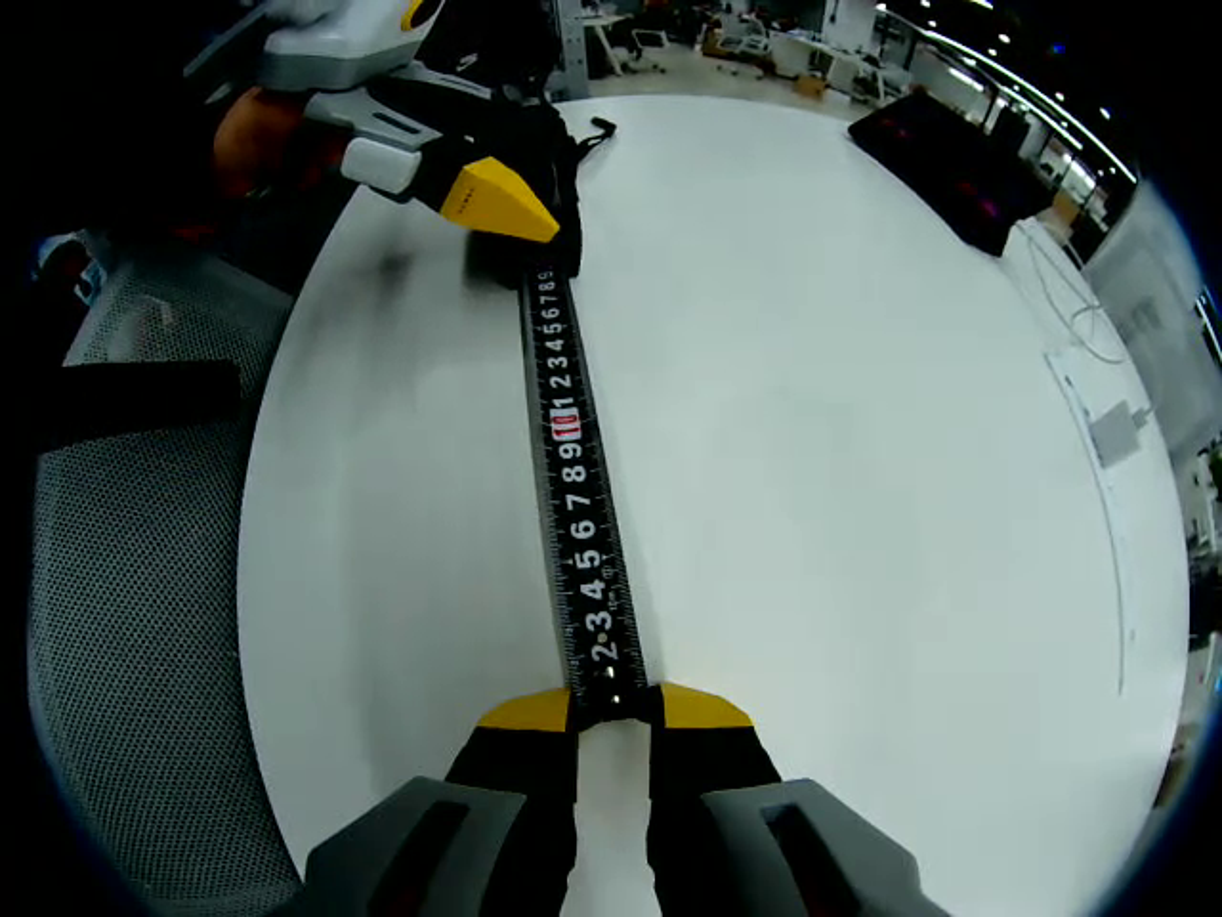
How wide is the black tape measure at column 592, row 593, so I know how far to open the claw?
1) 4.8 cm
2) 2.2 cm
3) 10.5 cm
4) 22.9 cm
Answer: 2
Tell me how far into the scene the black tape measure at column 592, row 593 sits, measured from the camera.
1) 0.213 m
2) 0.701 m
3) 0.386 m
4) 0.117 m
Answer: 4
